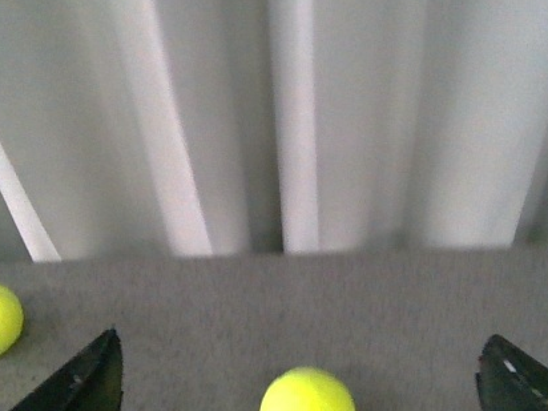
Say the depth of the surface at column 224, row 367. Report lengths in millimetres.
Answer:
The surface at column 224, row 367 sits about 452 millimetres away.
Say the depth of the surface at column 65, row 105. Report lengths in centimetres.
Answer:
About 48.3 centimetres from the camera.
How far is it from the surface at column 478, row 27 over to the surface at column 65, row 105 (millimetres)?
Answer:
It's about 359 millimetres.
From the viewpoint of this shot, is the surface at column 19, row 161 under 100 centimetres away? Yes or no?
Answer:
yes
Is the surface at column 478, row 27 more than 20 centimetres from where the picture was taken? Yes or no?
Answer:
yes
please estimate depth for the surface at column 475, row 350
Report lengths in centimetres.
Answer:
About 45.2 centimetres.
